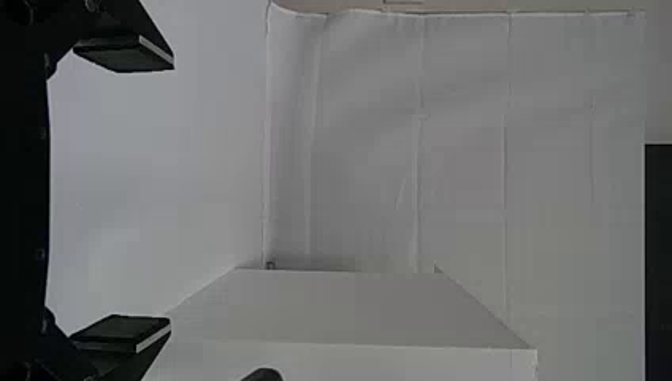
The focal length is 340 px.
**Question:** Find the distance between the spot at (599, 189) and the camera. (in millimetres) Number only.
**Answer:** 902

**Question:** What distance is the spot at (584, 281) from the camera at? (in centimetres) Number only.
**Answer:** 89.5

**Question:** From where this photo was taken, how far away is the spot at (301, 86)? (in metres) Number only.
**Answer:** 0.936

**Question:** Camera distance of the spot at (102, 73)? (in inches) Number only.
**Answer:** 12.2

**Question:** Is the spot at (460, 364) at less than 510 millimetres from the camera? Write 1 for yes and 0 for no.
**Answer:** 1

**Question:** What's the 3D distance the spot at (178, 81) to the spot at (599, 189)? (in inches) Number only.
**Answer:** 40.4

